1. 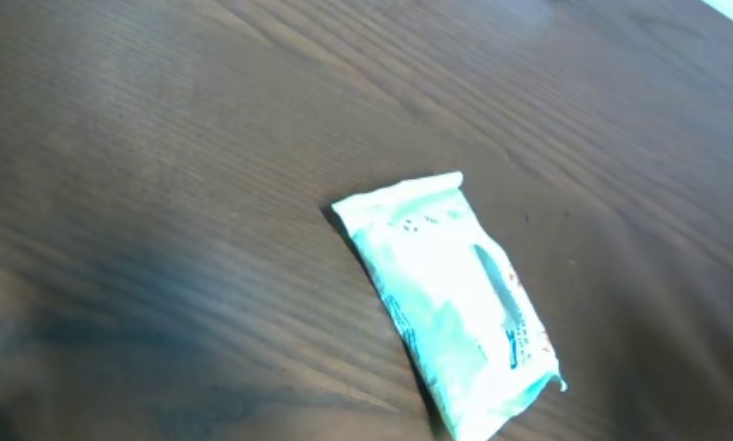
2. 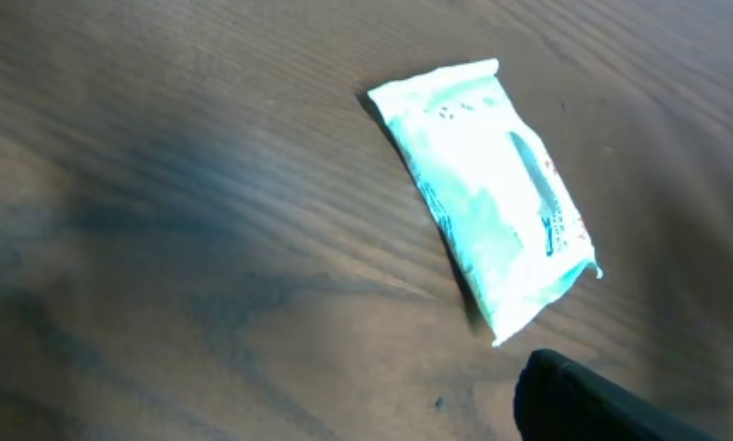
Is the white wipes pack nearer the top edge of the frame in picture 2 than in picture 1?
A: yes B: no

A

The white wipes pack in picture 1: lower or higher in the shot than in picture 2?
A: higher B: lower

B

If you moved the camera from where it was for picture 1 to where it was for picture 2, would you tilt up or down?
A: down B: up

A

